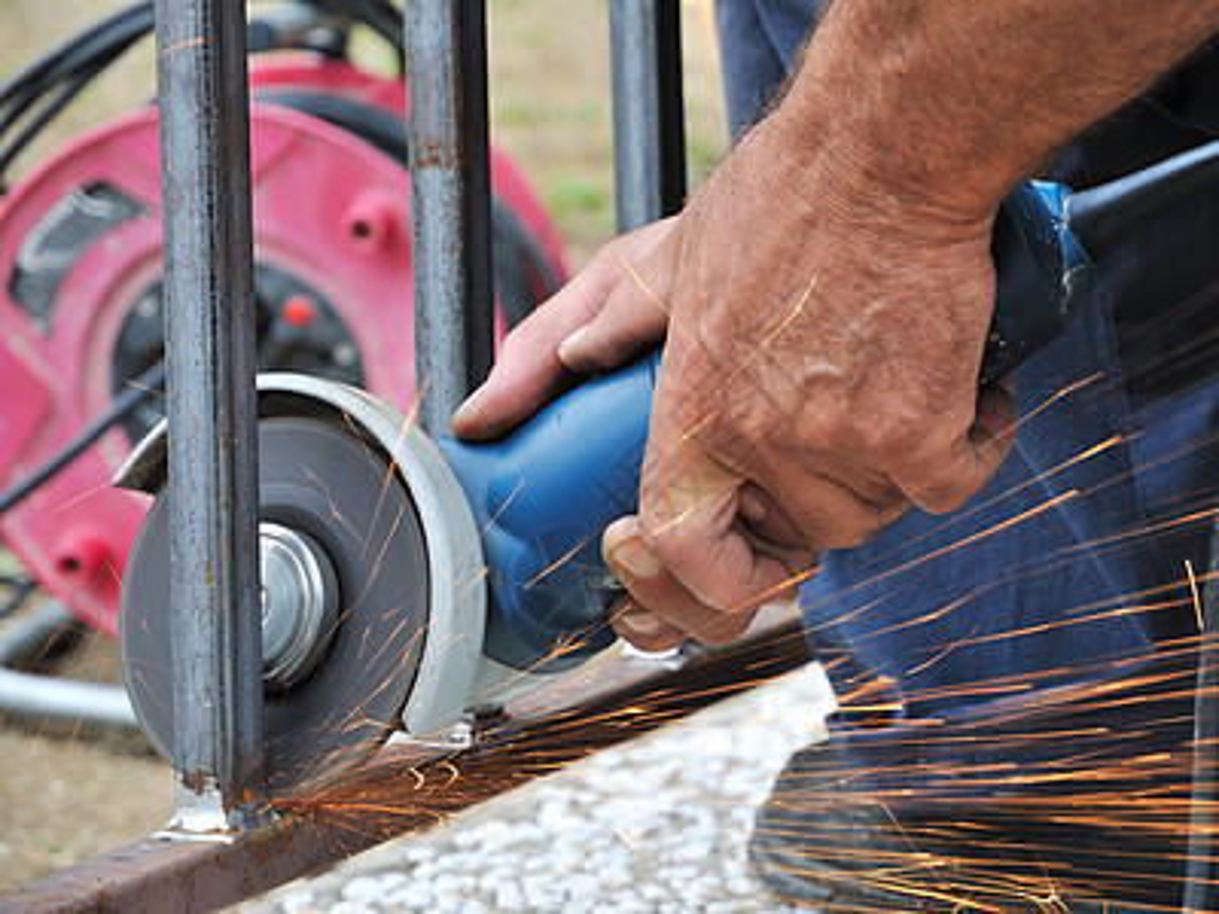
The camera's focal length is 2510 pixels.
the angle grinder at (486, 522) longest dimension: 33.1 centimeters.
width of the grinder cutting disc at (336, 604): 10.2 centimeters.
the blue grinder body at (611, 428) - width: 7.9 centimeters.
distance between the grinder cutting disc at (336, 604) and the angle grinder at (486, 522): 5.1 centimeters.
